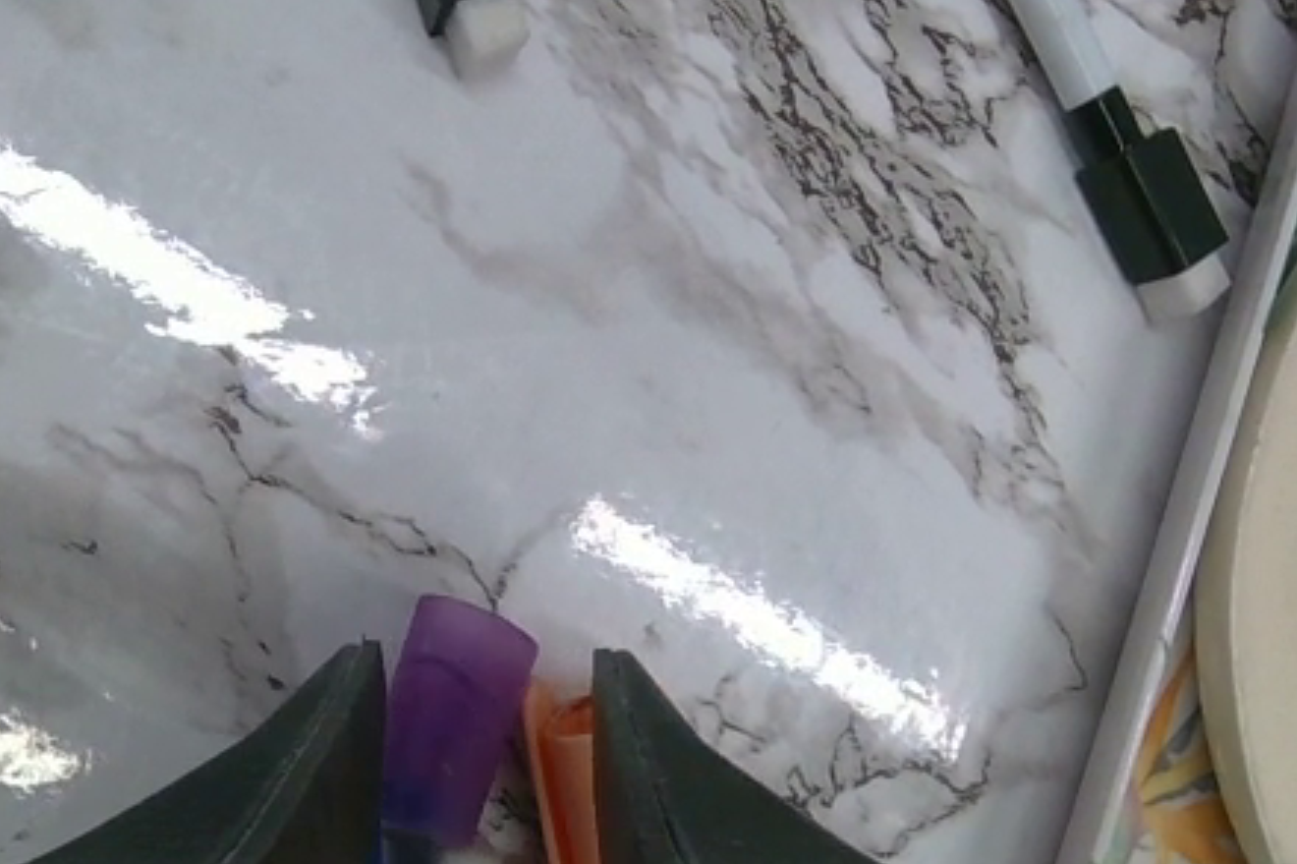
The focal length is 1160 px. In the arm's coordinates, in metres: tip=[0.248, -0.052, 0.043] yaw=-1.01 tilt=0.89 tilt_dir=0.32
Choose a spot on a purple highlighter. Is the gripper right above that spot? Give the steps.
Purple highlighter: at (461, 676)
Going straight down, the gripper lands at: (467, 668)
Error right in the picture ~ -0.001 m
Error up in the picture ~ -0.001 m
Picture right, in the arm's axes = (cos(yaw), sin(yaw)) = (cos(-1.01), sin(-1.01)) = (0.532, -0.847)
Picture up, in the arm's axes = (-sin(yaw), cos(yaw)) = (0.847, 0.532)
Move = error right * picture right + error up * picture up = -0.001 * (0.532, -0.847) + (-0.001) * (0.847, 0.532) = (-0.001, 0.000) m
Goal = tip + move = (0.248, -0.052) + (-0.001, 0.000) = (0.247, -0.052) m
Length of the move = sqrt((-0.001)**2 + 0.000**2) = 0.001 m
Lined up (within 0.02 m)? 0.001 < 0.02, so yes
